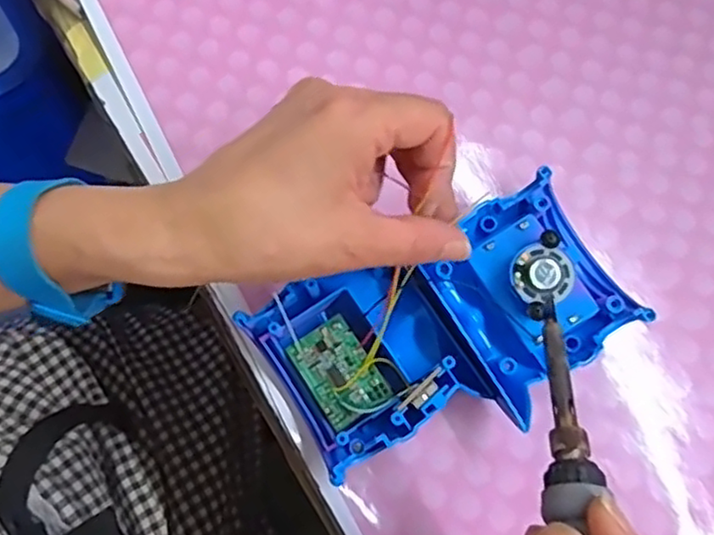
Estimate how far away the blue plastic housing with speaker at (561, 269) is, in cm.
30.4
